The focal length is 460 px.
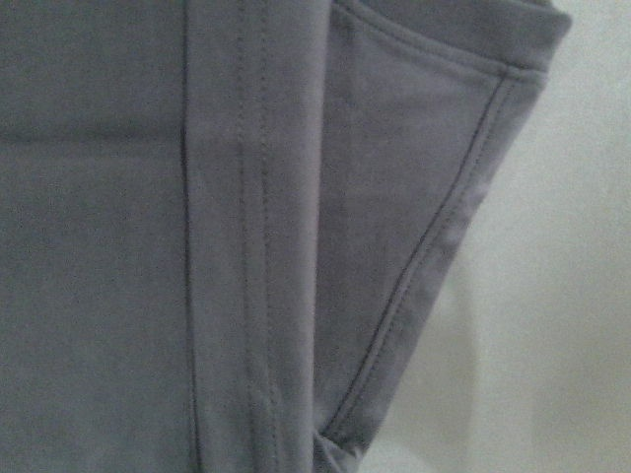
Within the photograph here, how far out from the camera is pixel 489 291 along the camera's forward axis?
5.88 inches

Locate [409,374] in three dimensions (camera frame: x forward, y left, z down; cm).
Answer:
(14.6, -3.0, 4.5)

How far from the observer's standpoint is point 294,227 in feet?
0.434

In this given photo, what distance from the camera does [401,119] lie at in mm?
137

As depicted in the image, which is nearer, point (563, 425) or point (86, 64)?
point (86, 64)

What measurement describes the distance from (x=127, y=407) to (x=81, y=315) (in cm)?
3.0

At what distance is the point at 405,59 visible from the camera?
134 millimetres

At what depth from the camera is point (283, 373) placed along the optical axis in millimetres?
135

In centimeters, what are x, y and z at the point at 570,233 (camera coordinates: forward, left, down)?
(15.2, -8.5, -0.1)

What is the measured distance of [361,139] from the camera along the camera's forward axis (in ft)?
0.443

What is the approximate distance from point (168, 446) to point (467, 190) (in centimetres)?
11.9

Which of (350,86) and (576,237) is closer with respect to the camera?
(350,86)

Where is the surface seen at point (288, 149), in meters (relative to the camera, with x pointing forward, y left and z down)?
(0.130, 0.008, -0.024)

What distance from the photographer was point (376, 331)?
5.58 inches

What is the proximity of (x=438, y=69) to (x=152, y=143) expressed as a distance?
0.281 ft

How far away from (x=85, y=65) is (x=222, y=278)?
6.7cm

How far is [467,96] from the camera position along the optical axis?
13.9 centimetres

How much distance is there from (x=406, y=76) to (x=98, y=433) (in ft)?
0.449

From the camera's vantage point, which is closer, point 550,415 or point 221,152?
point 221,152

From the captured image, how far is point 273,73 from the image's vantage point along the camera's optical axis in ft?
0.418

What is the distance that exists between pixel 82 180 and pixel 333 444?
0.352 feet
